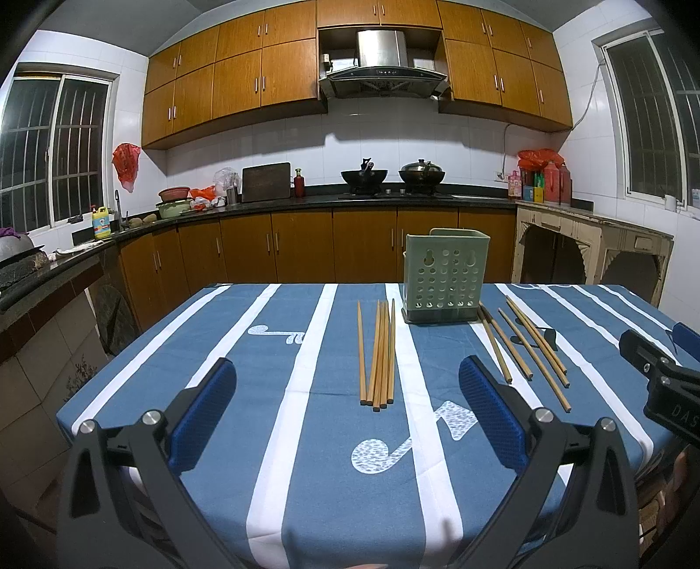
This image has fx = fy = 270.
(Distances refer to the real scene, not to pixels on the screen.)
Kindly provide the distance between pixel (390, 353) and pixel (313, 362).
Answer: Approx. 102 millimeters
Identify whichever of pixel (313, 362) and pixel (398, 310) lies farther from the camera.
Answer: Pixel (398, 310)
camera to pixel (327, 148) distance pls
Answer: Approx. 1938 millimeters
